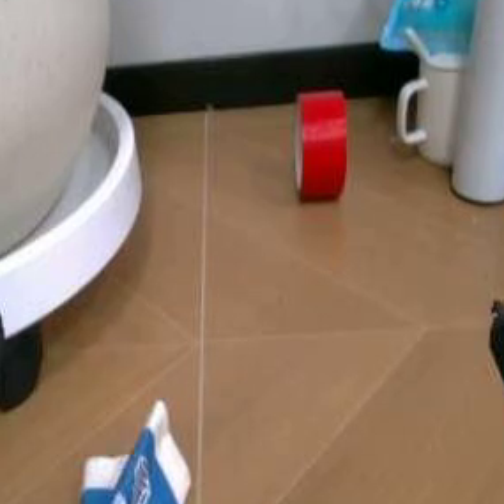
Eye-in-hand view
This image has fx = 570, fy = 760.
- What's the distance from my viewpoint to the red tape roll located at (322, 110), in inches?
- Approx. 25.0 in.
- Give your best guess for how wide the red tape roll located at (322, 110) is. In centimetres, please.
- Approx. 5.3 cm.
